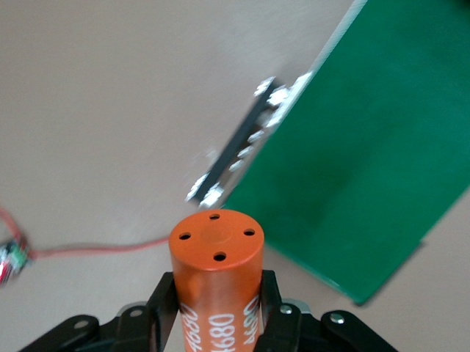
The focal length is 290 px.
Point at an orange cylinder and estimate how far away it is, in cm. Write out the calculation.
Location: (216, 245)
Endpoints: (175, 280), (260, 280)
Span in the image = 260 - 175 = 85 px
True span ~ 4.0 cm
Distance from the camera = focal length * true span / span in the image = 290 * 4.0 / 85 = 13.6 cm
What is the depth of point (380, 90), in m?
0.206
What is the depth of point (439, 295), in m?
0.307
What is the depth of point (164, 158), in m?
0.302
